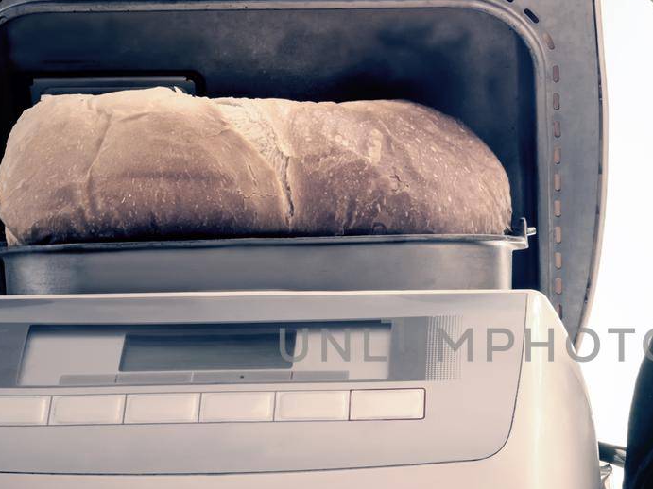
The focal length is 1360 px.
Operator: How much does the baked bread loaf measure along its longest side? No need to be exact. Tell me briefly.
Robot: Around 192 mm long.
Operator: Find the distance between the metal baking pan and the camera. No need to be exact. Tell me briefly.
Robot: Roughly 524 mm from the viewpoint.
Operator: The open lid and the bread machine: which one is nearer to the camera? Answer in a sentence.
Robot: The bread machine is closest.
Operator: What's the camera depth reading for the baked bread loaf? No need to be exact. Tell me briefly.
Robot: 515 mm from the camera.
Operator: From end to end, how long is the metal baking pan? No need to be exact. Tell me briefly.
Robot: Around 200 mm long.
